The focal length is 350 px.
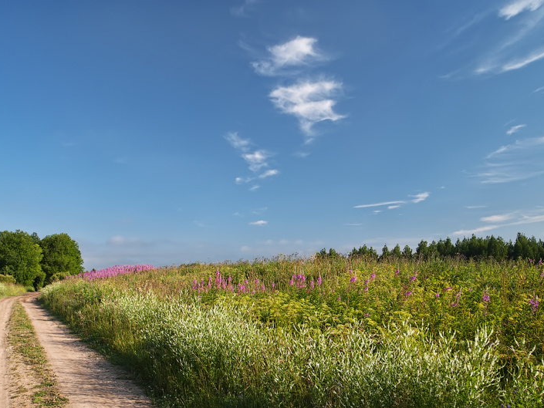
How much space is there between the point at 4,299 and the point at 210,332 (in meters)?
29.2

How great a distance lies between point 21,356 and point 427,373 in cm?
1058

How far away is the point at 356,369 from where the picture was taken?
13.8 feet

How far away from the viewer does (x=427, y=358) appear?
3.86 m

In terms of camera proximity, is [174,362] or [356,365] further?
[174,362]

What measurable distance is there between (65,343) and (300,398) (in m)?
9.74

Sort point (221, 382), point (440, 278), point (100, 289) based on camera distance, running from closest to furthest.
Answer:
point (221, 382) → point (440, 278) → point (100, 289)

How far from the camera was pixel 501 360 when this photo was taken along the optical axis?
19.8 feet

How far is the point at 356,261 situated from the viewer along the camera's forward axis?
16873 millimetres

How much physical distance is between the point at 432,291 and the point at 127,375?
783cm

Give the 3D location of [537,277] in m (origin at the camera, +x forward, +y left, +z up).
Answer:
(10.56, -7.21, -2.04)

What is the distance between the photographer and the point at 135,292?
12.7 meters

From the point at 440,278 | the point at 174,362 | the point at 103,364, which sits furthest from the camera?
the point at 440,278

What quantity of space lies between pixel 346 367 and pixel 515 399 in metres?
1.57

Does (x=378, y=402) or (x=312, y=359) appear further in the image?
(x=312, y=359)

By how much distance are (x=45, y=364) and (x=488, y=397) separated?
9.54 metres

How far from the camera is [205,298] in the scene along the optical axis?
11752mm

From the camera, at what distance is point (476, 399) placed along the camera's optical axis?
11.6 feet

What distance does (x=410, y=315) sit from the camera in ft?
23.8

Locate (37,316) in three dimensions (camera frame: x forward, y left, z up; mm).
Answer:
(16608, 12221, -5906)

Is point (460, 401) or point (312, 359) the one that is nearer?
point (460, 401)

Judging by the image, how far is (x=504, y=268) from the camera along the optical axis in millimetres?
13834

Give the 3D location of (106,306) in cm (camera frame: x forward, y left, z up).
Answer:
(1206, 610, -380)
